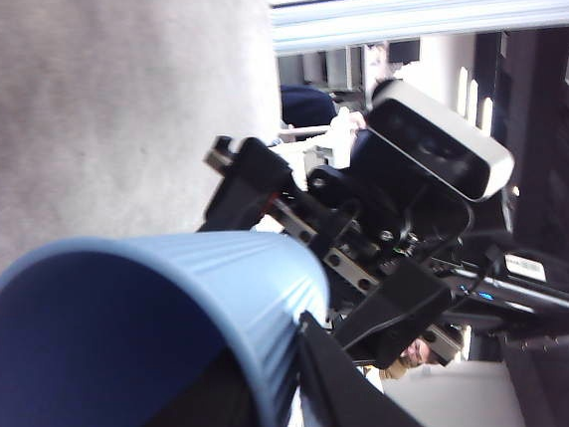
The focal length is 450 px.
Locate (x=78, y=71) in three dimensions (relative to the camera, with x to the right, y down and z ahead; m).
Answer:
(-0.141, -0.098, 0.311)

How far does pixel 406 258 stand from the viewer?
22.3 centimetres

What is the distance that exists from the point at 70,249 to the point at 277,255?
5.8 cm

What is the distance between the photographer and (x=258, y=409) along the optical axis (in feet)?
0.274

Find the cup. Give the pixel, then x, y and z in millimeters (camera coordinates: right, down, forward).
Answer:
(253, 268), at (-8, 13, 109)

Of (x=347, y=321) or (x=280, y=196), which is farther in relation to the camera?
(x=280, y=196)

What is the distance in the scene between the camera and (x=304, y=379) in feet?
0.323

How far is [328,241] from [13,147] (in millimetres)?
186

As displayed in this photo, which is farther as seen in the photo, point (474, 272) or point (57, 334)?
point (474, 272)

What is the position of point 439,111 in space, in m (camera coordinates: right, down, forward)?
(0.069, -0.045, 0.203)

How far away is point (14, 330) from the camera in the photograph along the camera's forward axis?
0.108 meters

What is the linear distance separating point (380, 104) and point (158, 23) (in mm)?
292

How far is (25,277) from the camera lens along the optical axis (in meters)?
0.104

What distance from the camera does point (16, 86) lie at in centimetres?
25.9

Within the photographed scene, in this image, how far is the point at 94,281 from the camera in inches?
4.92

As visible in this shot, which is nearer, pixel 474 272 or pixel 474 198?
pixel 474 198

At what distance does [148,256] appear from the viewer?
0.085 meters

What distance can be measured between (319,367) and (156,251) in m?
0.039
